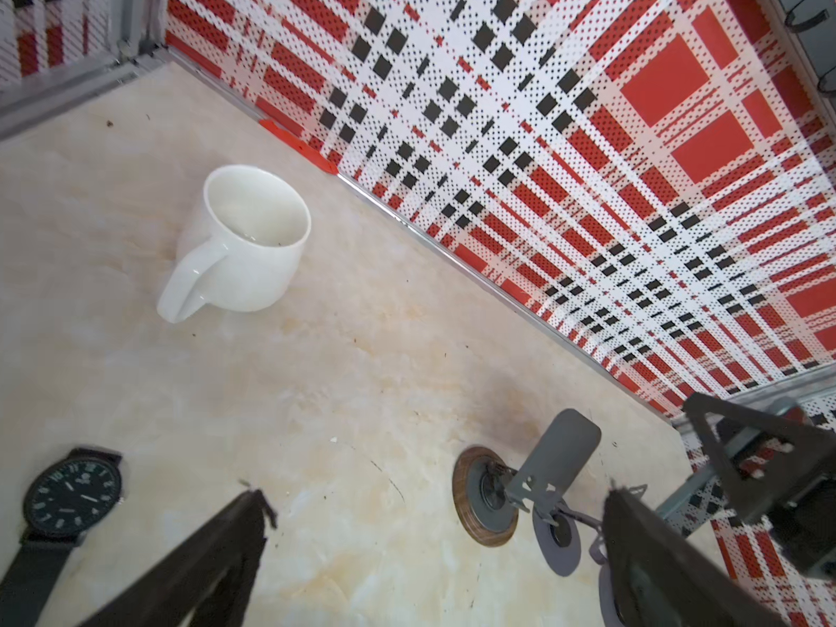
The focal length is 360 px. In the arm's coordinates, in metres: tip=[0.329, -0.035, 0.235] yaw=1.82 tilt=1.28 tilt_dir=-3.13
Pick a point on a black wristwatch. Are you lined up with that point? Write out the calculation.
Black wristwatch: pixel (72, 495)
Going straight down, the gripper lands at: (219, 590)
Gap right in the image ≈ -0.094 m
Gap up in the image ≈ 0.035 m
Image right, in the arm's axes = (cos(yaw), sin(yaw)) = (cos(1.82), sin(1.82)) = (-0.247, 0.969)
Image up, in the arm's axes = (-sin(yaw), cos(yaw)) = (-0.969, -0.247)
Move = gap right × image right + gap up × image up = -0.094 × (-0.247, 0.969) + 0.035 × (-0.969, -0.247) = (-0.011, -0.100) m
Goal = tip + move = (0.329, -0.035) + (-0.011, -0.100) = (0.318, -0.135) m
Length of the move = √((-0.011)² + (-0.100)²) = 0.101 m
Lined up (within 0.02 m)? 0.101 ≥ 0.02, so no
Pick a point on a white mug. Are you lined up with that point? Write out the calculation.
White mug: pixel (238, 273)
Going straight down, the gripper lands at: (219, 590)
Gap right in the image ≈ -0.068 m (measured parallel to the ground, though from here the point appears right of the landing spot)
Gap up in the image ≈ 0.177 m
Image right, in the arm's axes = (cos(yaw), sin(yaw)) = (cos(1.82), sin(1.82)) = (-0.247, 0.969)
Image up, in the arm's axes = (-sin(yaw), cos(yaw)) = (-0.969, -0.247)
Move = gap right × image right + gap up × image up = -0.068 × (-0.247, 0.969) + 0.177 × (-0.969, -0.247) = (-0.155, -0.110) m
Goal = tip + move = (0.329, -0.035) + (-0.155, -0.110) = (0.174, -0.145) m
Length of the move = √((-0.155)² + (-0.110)²) = 0.190 m
Lined up (within 0.02 m)? 0.190 ≥ 0.02, so no
